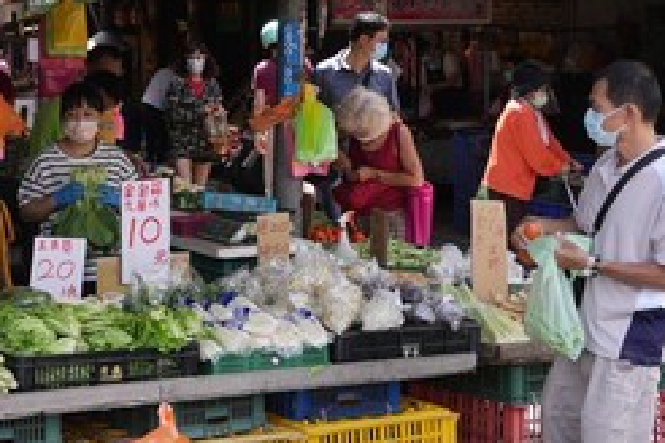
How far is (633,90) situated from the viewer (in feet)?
18.3

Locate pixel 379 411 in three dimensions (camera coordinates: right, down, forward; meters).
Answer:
(0.19, 0.79, 6.24)

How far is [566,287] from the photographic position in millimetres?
5630

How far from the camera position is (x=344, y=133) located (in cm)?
877

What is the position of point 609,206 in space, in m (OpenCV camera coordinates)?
(1.02, -0.06, 5.66)

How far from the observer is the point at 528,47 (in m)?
18.1

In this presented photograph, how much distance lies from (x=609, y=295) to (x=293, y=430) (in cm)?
134

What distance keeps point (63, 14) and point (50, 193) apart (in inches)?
72.7

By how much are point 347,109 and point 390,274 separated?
197 centimetres

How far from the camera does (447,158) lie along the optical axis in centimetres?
1762

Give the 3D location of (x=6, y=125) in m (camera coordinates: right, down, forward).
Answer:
(-1.47, -0.43, 6.58)

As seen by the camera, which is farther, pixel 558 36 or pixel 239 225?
pixel 558 36

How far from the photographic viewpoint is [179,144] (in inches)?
463

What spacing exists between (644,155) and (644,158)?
0.5 inches

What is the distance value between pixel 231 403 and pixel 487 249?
1.64 metres

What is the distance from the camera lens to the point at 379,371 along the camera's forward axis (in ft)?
20.0

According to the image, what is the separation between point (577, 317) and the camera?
5.63 metres

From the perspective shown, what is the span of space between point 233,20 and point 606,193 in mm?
13601

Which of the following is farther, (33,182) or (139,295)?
(33,182)

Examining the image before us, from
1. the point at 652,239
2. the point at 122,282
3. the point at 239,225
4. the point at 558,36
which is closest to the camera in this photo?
the point at 652,239

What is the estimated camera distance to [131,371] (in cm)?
551

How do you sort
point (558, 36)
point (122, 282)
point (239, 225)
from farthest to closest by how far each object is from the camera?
1. point (558, 36)
2. point (239, 225)
3. point (122, 282)

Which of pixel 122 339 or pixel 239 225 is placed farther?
pixel 239 225
